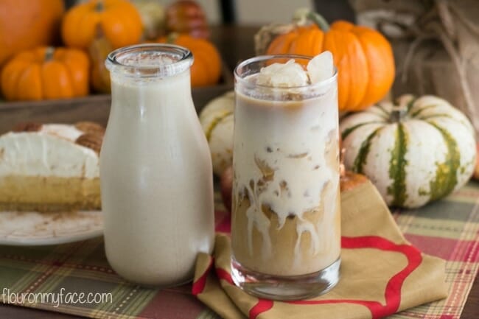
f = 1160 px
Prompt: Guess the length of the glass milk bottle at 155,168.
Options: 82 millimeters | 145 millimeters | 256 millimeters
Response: 145 millimeters

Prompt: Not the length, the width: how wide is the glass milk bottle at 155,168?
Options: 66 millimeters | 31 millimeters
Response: 66 millimeters

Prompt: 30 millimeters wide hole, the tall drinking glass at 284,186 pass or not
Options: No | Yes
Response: No

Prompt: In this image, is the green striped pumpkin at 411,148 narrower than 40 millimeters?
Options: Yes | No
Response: No

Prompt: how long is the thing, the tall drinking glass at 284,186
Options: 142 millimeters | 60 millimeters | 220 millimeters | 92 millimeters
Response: 142 millimeters

